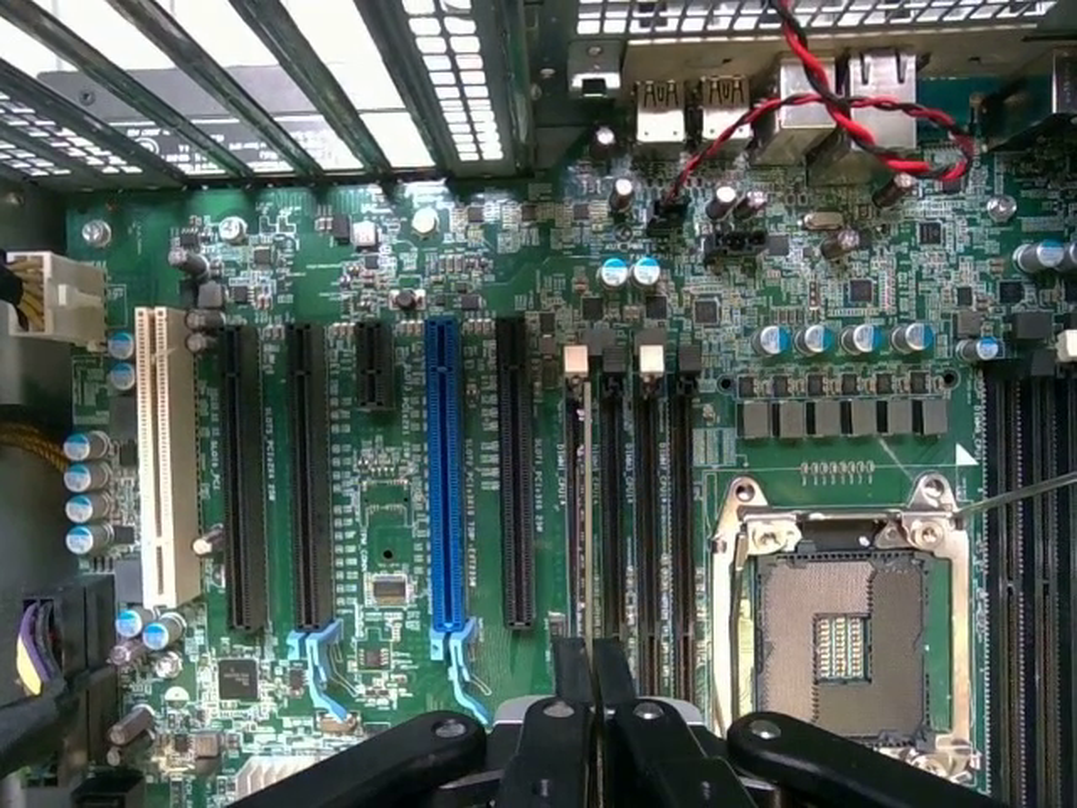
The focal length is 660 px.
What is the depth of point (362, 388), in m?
0.193
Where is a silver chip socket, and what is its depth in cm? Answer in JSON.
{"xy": [842, 630], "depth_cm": 19.6}
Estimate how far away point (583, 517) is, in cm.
19.8
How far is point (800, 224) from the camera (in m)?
0.197
